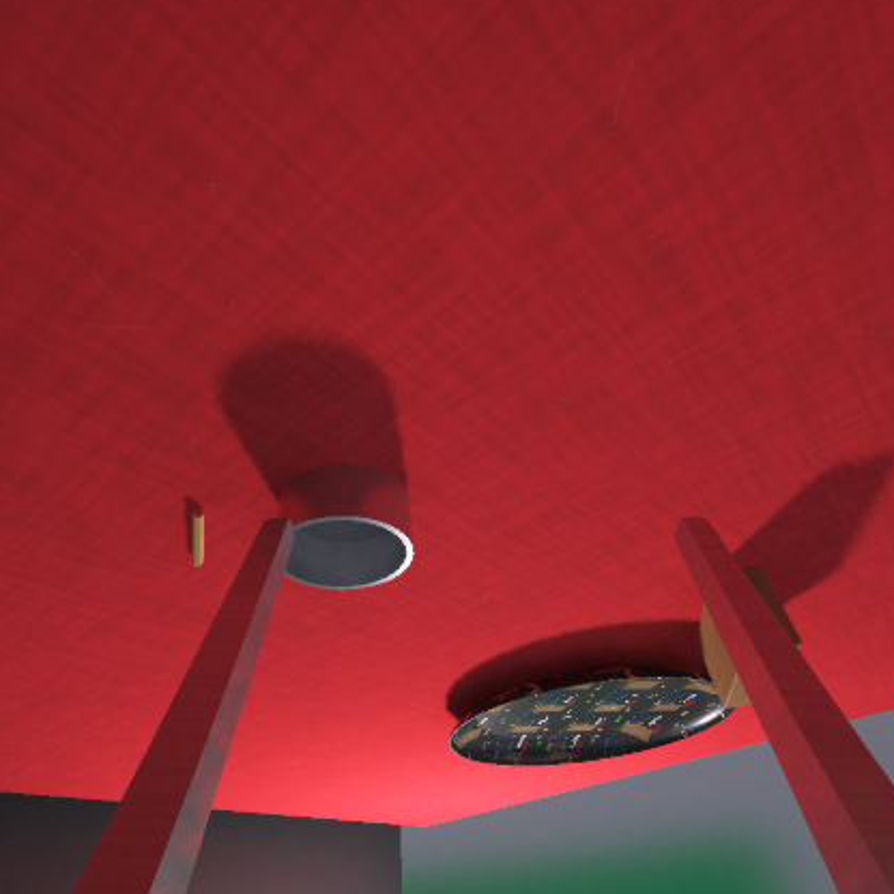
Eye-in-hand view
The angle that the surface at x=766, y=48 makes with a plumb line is 90 degrees.
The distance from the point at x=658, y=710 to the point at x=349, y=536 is 14 in.
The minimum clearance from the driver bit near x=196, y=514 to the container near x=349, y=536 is 1 in.
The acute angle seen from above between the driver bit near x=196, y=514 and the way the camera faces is 22 degrees.
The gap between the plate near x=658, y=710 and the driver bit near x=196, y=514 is 9 in.
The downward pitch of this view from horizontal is 41 degrees.
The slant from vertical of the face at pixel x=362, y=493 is 1 degree.
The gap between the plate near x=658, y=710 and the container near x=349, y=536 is 7 in.
